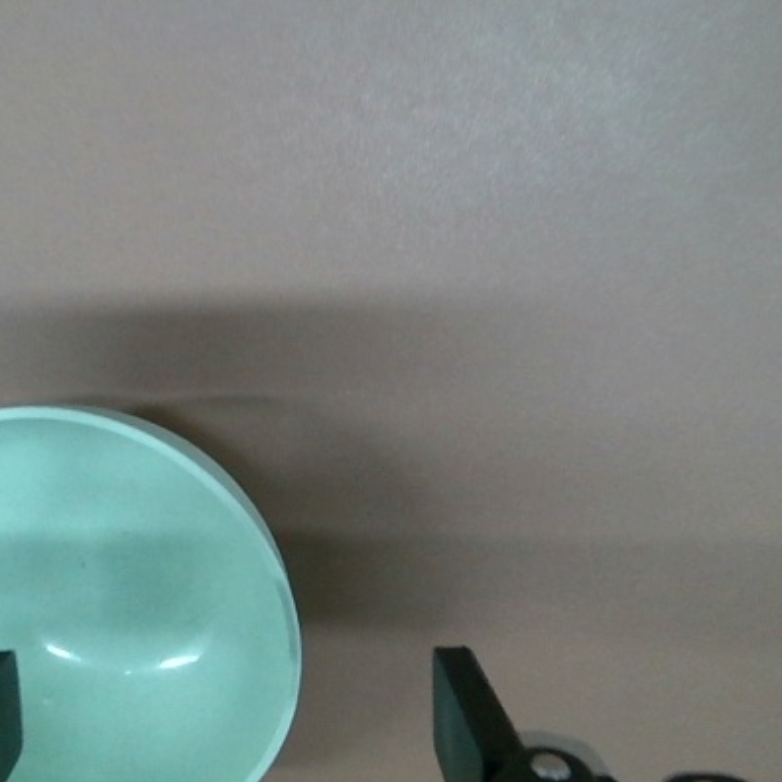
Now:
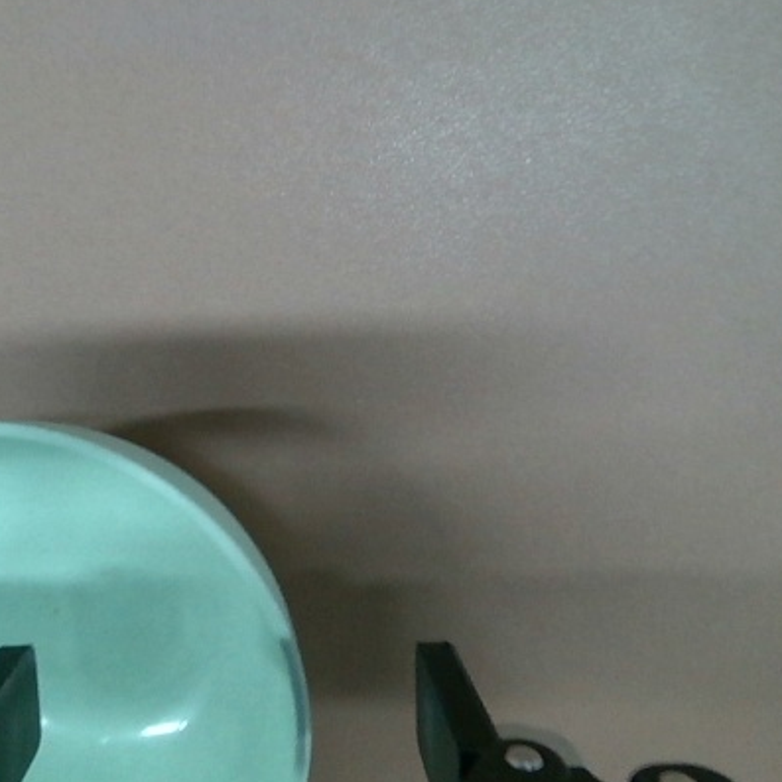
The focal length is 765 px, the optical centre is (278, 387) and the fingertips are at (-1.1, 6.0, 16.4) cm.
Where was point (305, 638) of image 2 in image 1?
[299, 586]
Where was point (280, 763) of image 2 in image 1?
[274, 694]
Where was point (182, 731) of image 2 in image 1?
[191, 666]
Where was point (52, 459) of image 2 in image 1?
[85, 437]
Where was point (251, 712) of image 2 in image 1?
[250, 652]
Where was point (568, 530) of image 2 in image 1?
[543, 496]
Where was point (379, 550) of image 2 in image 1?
[367, 510]
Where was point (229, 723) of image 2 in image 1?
[231, 661]
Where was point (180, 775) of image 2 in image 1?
[189, 702]
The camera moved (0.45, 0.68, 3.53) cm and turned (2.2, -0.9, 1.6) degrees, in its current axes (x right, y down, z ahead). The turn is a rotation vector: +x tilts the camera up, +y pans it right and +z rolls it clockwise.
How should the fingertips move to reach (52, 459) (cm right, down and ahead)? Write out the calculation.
Match in image 1: (85, 437)
Lens distortion: small
Corrected for the turn = (85, 437) rotated by (-2.2, 0.9, -1.6) degrees = (99, 472)
Shift in x = 99 − 52 = 47 px
Pixels from centre = 99 − 278 = -179 px
Depth = (focal length × move right − pixels from centre × move ahead) / shift = (765 × 0.45 − (-179) × 3.53) / 47 = (344.25 − (-631.87)) / 47 = 976.12 / 47 = 20.8 cm
Right of the camera = (x − centre x) × depth / focal length = (52 − 278) × 20.8 / 765 = -6.1 cm
Down from the camera = (y − centre y) × depth / focal length = (459 − 387) × 20.8 / 765 = 2.0 cm
From the fingertips = (right, down, depth) − fingertips = (-6.1, 2.0, 20.8) − (-1.1, 6.0, 16.4) = (-5.0, -4.0, 4.4) cm
Between the fingers? no
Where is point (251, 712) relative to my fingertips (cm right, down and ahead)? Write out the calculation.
Match in image 1: (250, 652)
Lens distortion: small
Corrected for the turn = (250, 652) rotated by (-2.2, 0.9, -1.6) degrees = (270, 686)
Shift in y = 686 − 712 = -26 px
Pixels from centre = 686 − 387 = 299 px
Depth = (focal length × move down − pixels from centre × move ahead) / shift = (765 × 0.68 − 299 × 3.53) / (-26) = (520.2 − 1055.47) / (-26) = -535.27 / (-26) = 20.6 cm
Right of the camera = (x − centre x) × depth / focal length = (251 − 278) × 20.6 / 765 = -0.7 cm
Down from the camera = (y − centre y) × depth / focal length = (712 − 387) × 20.6 / 765 = 8.8 cm
From the fingertips = (right, down, depth) − fingertips = (-0.7, 8.8, 20.6) − (-1.1, 6.0, 16.4) = (0.4, 2.8, 4.2) cm
Between the fingers? no
